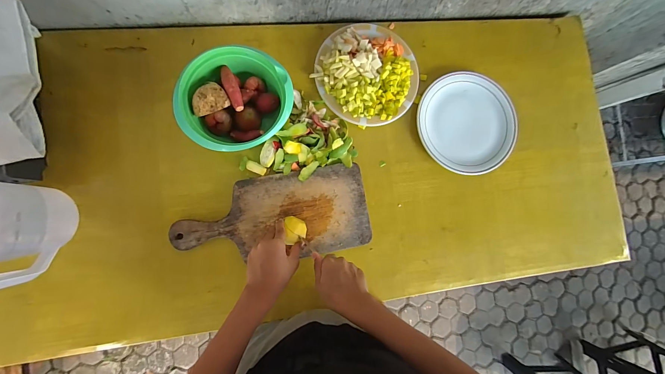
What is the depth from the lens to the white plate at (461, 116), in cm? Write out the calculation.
Edges: (467, 71), (467, 175)
True span across the line of sight: about 22.5 cm
Span in pixels = 175 - 71 = 104 px
Focal length: about 280 px
Distance from the camera = focal length * true span / span in pixels = 280 * 22.5 / 104 = 60.6 cm
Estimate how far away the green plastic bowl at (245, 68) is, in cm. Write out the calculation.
Edges: (172, 98), (293, 98)
True span across the line of sight: about 22.8 cm
Span in pixels = 293 - 172 = 121 px
Distance from the camera = focal length * true span / span in pixels = 280 * 22.8 / 121 = 52.8 cm
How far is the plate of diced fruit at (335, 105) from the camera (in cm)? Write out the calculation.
Edges: (314, 79), (420, 79)
True span across the line of sight: about 22.2 cm
Span in pixels = 420 - 314 = 106 px
Distance from the camera = focal length * true span / span in pixels = 280 * 22.2 / 106 = 58.6 cm
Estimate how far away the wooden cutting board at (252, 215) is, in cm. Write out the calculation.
Edges: (168, 237), (367, 204)
True span across the line of sight: about 39.6 cm
Span in pixels = sqrt((367 - 168)^2 + (237 - 204)^2) = 202 px
Distance from the camera = focal length * true span / span in pixels = 280 * 39.6 / 202 = 54.9 cm
